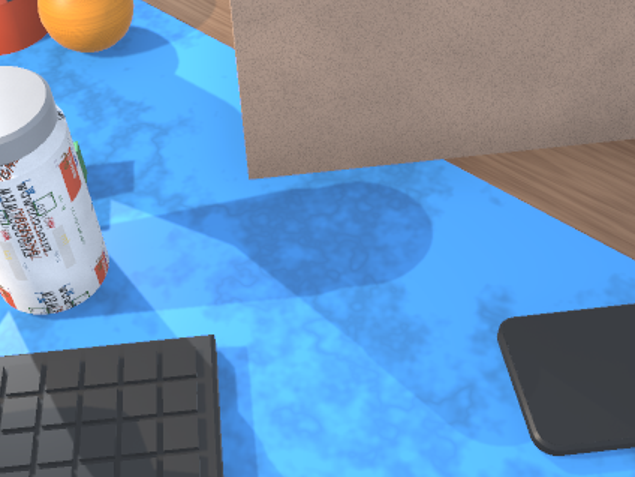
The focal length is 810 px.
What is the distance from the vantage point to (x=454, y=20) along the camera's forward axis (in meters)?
0.431

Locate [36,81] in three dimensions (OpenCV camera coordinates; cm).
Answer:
(-12.9, -7.2, 36.4)

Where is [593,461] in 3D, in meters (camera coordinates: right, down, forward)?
(0.124, 0.100, 0.377)

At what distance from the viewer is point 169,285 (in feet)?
1.457

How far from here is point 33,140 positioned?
1.149 ft

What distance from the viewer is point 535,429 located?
1.241 feet

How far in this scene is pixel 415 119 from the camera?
18.85 inches

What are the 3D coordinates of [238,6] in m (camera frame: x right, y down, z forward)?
(-0.039, -0.116, 0.406)

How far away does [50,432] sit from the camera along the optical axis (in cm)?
36.7

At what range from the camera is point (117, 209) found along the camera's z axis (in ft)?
1.584

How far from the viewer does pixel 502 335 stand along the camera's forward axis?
41.2 centimetres

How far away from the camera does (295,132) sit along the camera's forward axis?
0.474 m
